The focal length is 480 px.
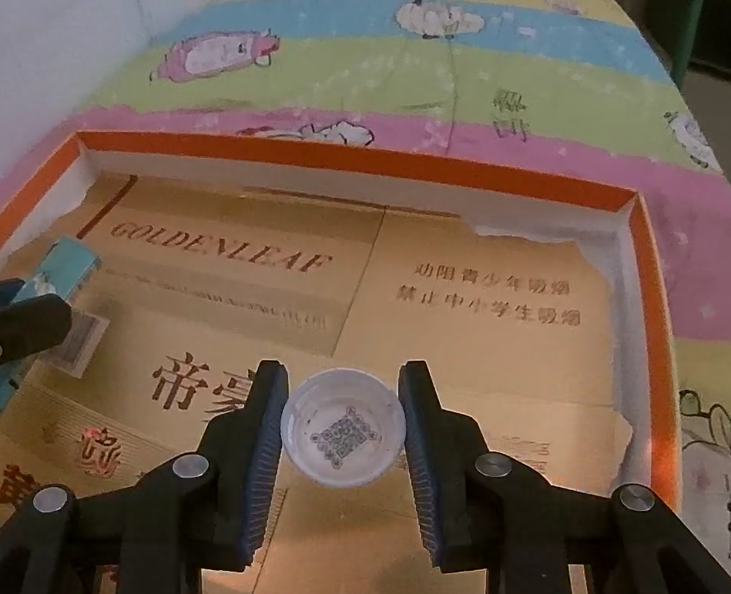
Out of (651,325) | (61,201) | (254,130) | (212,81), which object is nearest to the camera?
(651,325)

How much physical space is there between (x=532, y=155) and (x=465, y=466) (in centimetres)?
21.0

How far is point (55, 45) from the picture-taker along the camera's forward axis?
0.975ft

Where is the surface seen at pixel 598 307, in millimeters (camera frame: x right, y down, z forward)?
(93, 6, 175)

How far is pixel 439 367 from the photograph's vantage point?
16.4cm

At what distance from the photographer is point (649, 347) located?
14.4 cm

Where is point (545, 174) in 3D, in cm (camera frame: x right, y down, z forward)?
(7.5, -4.9, 18.3)

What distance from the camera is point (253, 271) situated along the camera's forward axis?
196 millimetres

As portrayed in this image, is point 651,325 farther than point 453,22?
No

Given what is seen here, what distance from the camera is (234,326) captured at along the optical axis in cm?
17.7

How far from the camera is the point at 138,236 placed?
0.697ft

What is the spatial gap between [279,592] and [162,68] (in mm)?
392

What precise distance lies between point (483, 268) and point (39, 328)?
17.1cm

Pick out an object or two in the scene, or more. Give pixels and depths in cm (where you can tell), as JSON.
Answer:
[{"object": "small clear round cap", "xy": [342, 427]}, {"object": "teal box", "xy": [67, 268], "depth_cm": 15.8}]

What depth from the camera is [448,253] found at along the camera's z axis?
19.8cm

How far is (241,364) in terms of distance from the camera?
166 mm

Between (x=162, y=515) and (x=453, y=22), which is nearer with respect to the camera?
(x=162, y=515)

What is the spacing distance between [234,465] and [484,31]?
0.398 metres
